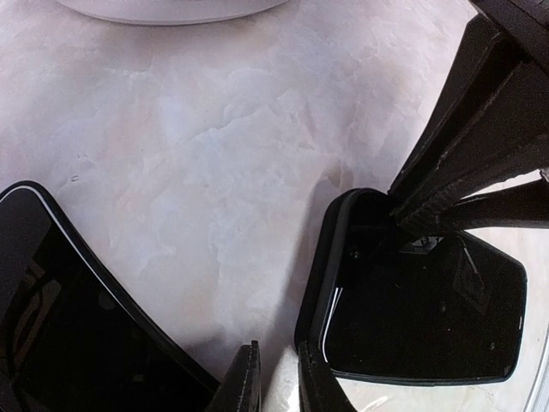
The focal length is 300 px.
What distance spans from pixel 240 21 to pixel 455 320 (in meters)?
0.189

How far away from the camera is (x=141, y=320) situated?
9.2 cm

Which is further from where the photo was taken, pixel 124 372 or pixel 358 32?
pixel 358 32

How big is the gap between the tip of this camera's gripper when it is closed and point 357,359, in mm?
29

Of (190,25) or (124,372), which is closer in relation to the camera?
(124,372)

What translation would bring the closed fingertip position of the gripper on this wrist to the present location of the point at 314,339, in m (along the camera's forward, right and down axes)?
(0.003, 0.012, -0.005)

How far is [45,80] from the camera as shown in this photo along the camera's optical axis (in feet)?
0.352

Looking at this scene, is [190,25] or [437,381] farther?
[190,25]

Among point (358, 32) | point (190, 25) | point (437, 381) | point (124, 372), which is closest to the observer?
point (124, 372)

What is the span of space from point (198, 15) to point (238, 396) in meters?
0.153

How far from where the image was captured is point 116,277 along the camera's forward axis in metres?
0.098

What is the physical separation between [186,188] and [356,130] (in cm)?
8.6

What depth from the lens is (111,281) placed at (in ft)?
0.307

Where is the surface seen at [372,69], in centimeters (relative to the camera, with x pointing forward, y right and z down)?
(16.2, 5.8, -8.2)

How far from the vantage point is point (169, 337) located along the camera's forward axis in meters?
0.097

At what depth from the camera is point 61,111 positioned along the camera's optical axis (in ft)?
0.349

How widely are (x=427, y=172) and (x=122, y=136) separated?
0.121 m

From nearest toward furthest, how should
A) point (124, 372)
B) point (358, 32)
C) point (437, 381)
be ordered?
point (124, 372)
point (437, 381)
point (358, 32)

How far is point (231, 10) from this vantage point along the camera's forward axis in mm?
127

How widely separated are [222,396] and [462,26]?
0.349 meters

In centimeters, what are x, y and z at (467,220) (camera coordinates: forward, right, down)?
(9.3, 6.8, 0.5)

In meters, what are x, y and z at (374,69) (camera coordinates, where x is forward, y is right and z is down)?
(0.162, 0.059, -0.082)

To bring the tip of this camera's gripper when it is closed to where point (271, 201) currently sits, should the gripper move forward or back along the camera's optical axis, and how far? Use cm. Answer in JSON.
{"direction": "forward", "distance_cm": 2.8}

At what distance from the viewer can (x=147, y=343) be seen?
0.289ft

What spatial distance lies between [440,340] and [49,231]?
6.42 inches

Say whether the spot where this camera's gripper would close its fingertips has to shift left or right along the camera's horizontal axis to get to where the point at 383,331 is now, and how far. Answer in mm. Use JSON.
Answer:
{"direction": "right", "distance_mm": 40}

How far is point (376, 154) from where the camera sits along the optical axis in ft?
0.472
